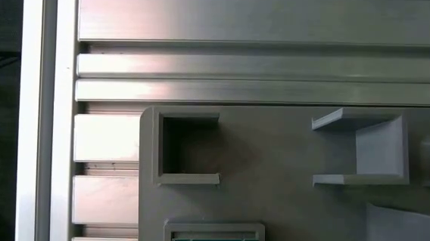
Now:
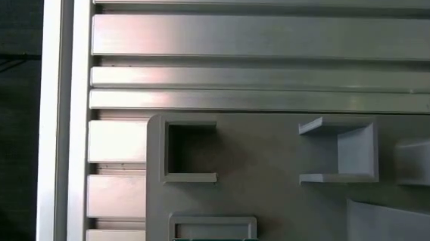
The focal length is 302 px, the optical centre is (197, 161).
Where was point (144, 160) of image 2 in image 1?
[136, 159]
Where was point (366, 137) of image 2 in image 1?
[392, 132]
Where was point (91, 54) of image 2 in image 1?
[77, 40]
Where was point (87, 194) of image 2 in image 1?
[72, 197]
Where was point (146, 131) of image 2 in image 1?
[139, 126]
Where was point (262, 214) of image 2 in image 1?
[271, 220]
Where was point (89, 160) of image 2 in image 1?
[75, 159]
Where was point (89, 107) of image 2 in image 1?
[75, 99]
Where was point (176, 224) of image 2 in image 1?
[173, 232]
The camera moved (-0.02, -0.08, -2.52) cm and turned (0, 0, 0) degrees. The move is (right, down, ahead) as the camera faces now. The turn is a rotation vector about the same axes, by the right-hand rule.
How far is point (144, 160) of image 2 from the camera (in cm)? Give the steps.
Match in image 1: (136, 159)
Lens distortion: small
Without the rotation = (136, 159) rotated by (0, 0, 0) degrees = (136, 159)
Shift in x = 136 - 144 = -8 px, too small to triangulate
Depth by eye ≈ 21.8 cm
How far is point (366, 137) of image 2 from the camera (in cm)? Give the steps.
Match in image 1: (392, 132)
Lens distortion: small
Without the rotation = (392, 132) rotated by (0, 0, 0) degrees = (392, 132)
Shift in x = 392 - 366 = 26 px
Pixels from centre = 392 - 197 = 195 px
Depth = (focal length · move right - pixels from centre · move ahead) / shift = (302 · (-0.02) - 195 · (-2.52)) / 26 = (-6.04 - (-491.4)) / 26 = 485.36 / 26 = 18.7 cm
